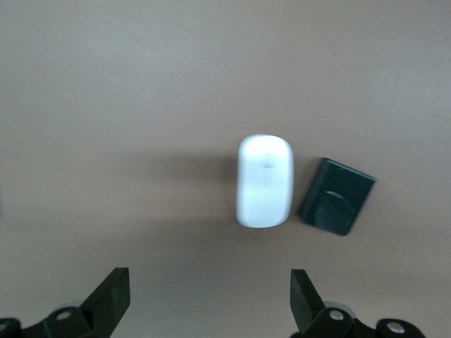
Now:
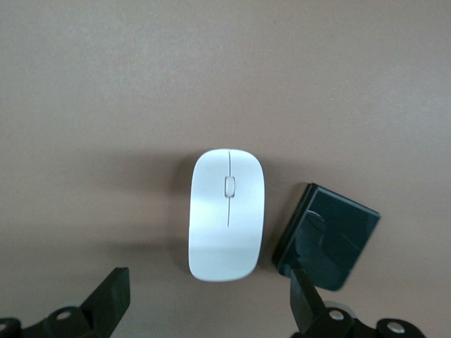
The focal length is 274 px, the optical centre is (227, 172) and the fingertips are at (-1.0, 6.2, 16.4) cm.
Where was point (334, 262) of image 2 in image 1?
[342, 213]
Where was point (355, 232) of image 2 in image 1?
[357, 192]
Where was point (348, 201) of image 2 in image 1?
[351, 170]
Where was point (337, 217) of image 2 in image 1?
[343, 181]
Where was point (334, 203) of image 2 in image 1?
[340, 171]
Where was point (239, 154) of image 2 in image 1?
[271, 138]
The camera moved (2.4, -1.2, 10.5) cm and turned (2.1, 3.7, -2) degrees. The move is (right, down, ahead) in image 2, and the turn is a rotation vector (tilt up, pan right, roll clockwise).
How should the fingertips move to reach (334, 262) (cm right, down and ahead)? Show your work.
Same point in image 1: (342, 213)
Lens distortion: small
With the camera's turn undone = (342, 213) rotated by (-2.1, -3.7, 2) degrees = (321, 226)
Disparity in y = 226 - 262 = -36 px
Pixels from centre = 226 - 172 = 54 px
Depth = (focal length · move down - pixels from centre · move ahead) / disparity = (274 · (-1.2) - 54 · 10.5) / (-36) = (-328.8 - 567) / (-36) = -895.8 / (-36) = 24.9 cm
Right of the camera = (x - centre x) · depth / focal length = (334 - 227) · 24.9 / 274 = 9.7 cm
Down from the camera = (y - centre y) · depth / focal length = (262 - 172) · 24.9 / 274 = 8.2 cm
From the fingertips = (right, down, depth) - fingertips = (9.7, 8.2, 24.9) - (-1.0, 6.2, 16.4) = (10.7, 2.0, 8.5) cm
Between the fingers? no
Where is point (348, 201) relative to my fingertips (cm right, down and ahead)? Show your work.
Same point in image 1: (351, 170)
Lens distortion: small
With the camera's turn undone = (351, 170) rotated by (-2.1, -3.7, 2) degrees = (330, 184)
Disparity in x = 330 - 348 = -18 px
Pixels from centre = 330 - 227 = 103 px
Depth = (focal length · move right - pixels from centre · move ahead) / disparity = (274 · 2.4 - 103 · 10.5) / (-18) = (657.6 - 1081.5) / (-18) = -423.9 / (-18) = 23.5 cm
Right of the camera = (x - centre x) · depth / focal length = (348 - 227) · 23.5 / 274 = 10.4 cm
Down from the camera = (y - centre y) · depth / focal length = (201 - 172) · 23.5 / 274 = 2.5 cm
From the fingertips = (right, down, depth) - fingertips = (10.4, 2.5, 23.5) - (-1.0, 6.2, 16.4) = (11.4, -3.7, 7.1) cm
Between the fingers? no
